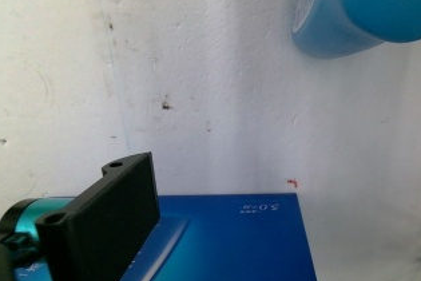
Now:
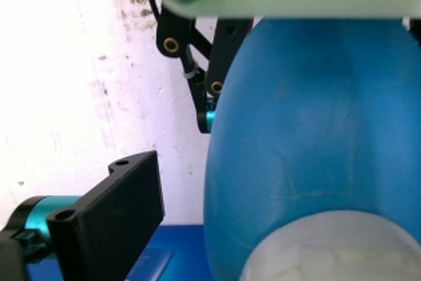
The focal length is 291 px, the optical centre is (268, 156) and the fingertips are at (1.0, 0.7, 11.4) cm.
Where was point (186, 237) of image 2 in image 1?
[203, 206]
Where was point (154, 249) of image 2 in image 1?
[166, 218]
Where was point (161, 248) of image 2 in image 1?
[174, 216]
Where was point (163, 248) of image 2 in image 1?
[177, 216]
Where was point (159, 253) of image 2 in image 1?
[173, 222]
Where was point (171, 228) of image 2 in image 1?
[184, 197]
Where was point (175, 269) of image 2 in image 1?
[195, 235]
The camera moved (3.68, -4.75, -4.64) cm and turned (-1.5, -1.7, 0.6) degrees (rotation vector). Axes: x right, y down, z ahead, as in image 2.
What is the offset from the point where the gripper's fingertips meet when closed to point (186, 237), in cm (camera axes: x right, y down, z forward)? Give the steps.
Match in image 1: (203, 206)
Lens distortion: small
With the camera's turn undone = (203, 206) rotated by (1.5, 1.7, -0.6) degrees = (213, 199)
Disparity in y = 199 - 237 = -38 px
Pixels from centre = 199 - 156 = 43 px
Depth = (focal length * move down - pixels from centre * move ahead) / disparity = (291 * (-4.75) - 43 * (-4.64)) / (-38) = (-1382.25 - (-199.52)) / (-38) = -1182.73 / (-38) = 31.1 cm
Right of the camera = (x - centre x) * depth / focal length = (186 - 268) * 31.1 / 291 = -8.8 cm
Down from the camera = (y - centre y) * depth / focal length = (237 - 156) * 31.1 / 291 = 8.7 cm
From the fingertips = (right, down, depth) - fingertips = (-8.8, 8.7, 31.1) - (1.0, 0.7, 11.4) = (-9.8, 8.0, 19.7) cm
If I closed now, would that point be between the fingertips? no
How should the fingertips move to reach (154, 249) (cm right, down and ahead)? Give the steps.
Match in image 1: (166, 218)
Lens distortion: small
With the camera's turn undone = (166, 218) rotated by (1.5, 1.7, -0.6) degrees = (177, 211)
Disparity in y = 211 - 249 = -38 px
Pixels from centre = 211 - 156 = 55 px
Depth = (focal length * move down - pixels from centre * move ahead) / disparity = (291 * (-4.75) - 55 * (-4.64)) / (-38) = (-1382.25 - (-255.2)) / (-38) = -1127.05 / (-38) = 29.7 cm
Right of the camera ≈ -11.8 cm
Down from the camera ≈ 9.6 cm
From the fingertips = (right, down, depth) - fingertips = (-11.8, 9.6, 29.7) - (1.0, 0.7, 11.4) = (-12.8, 8.9, 18.3) cm
If I closed now, would that point be between the fingertips? no
